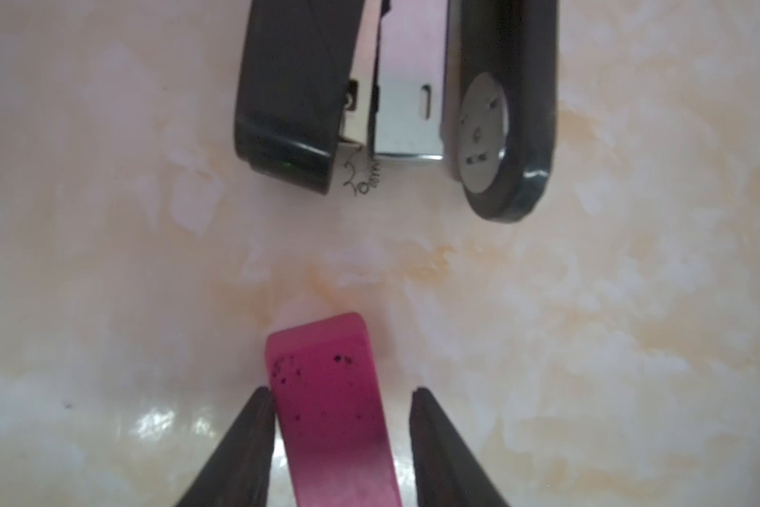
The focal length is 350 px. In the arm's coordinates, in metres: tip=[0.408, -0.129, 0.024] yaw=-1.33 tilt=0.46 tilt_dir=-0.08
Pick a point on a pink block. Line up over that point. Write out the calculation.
Pink block: pixel (324, 437)
Where the gripper would land: (342, 404)
Gap right in the image ≈ -0.005 m
Gap up in the image ≈ -0.008 m
Image right, in the arm's axes = (cos(yaw), sin(yaw)) = (cos(-1.33), sin(-1.33)) = (0.238, -0.971)
Image up, in the arm's axes = (-sin(yaw), cos(yaw)) = (0.971, 0.238)
Move = gap right × image right + gap up × image up = -0.005 × (0.238, -0.971) + (-0.008) × (0.971, 0.238) = (-0.009, 0.003) m
Target = tip + move = (0.408, -0.129) + (-0.009, 0.003) = (0.399, -0.126) m
Length of the move = √((-0.009)² + 0.003²) = 0.009 m
Lined up already (within 0.02 m)? 0.009 < 0.02, so yes
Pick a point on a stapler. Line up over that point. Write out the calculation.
Stapler: pixel (302, 61)
Where the gripper would land: (342, 404)
Gap right in the image ≈ -0.011 m
Gap up in the image ≈ 0.082 m
Image right, in the arm's axes = (cos(yaw), sin(yaw)) = (cos(-1.33), sin(-1.33)) = (0.238, -0.971)
Image up, in the arm's axes = (-sin(yaw), cos(yaw)) = (0.971, 0.238)
Move = gap right × image right + gap up × image up = -0.011 × (0.238, -0.971) + 0.082 × (0.971, 0.238) = (0.077, 0.030) m
Target = tip + move = (0.408, -0.129) + (0.077, 0.030) = (0.485, -0.099) m
Length of the move = √(0.077² + 0.030²) = 0.083 m
Lined up already (within 0.02 m)? 0.083 ≥ 0.02, so no
